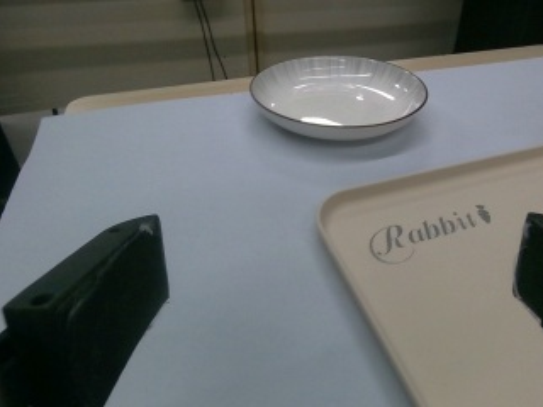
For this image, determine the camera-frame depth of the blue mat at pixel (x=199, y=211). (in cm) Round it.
28 cm
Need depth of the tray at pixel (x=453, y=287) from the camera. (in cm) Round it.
21 cm
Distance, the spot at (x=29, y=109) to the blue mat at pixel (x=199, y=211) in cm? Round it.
142 cm
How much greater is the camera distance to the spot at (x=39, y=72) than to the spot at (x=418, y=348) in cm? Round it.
114 cm
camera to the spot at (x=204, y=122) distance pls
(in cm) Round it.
39 cm
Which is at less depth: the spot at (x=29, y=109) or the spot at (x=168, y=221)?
the spot at (x=168, y=221)
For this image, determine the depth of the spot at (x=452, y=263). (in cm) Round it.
23 cm
